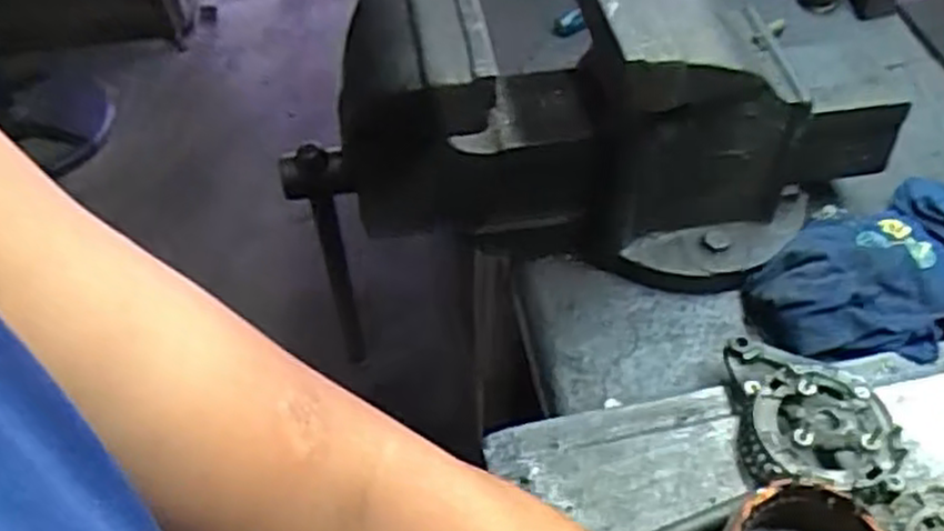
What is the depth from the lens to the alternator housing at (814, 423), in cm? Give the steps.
Edge pixels: (737, 430), (901, 430)
Actual size across the view ≈ 13.3 cm
Apparent size = 901 - 737 = 164 px
Focal length ≈ 840 px
Depth = focal length · actual size / apparent size = 840 · 13.3 / 164 = 68.1 cm
